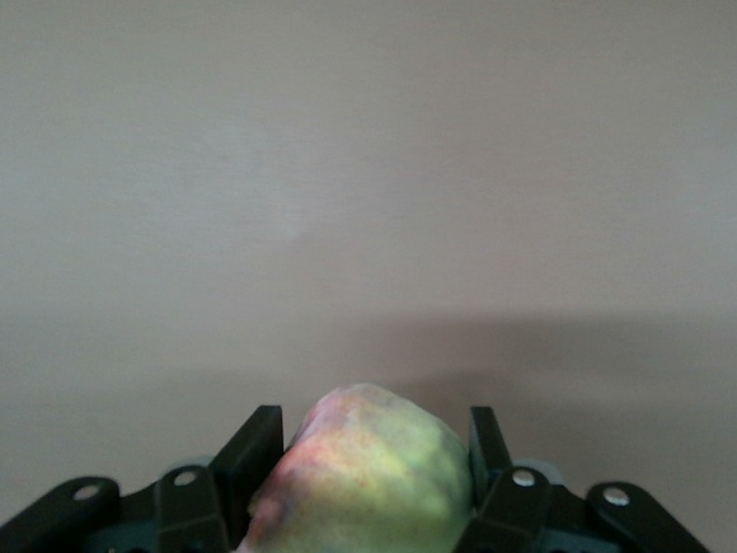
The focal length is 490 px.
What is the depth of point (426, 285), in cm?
26.4
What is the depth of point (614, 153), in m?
0.264
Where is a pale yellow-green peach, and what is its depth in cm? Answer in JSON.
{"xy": [371, 477], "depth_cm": 12.0}
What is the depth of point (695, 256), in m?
0.262
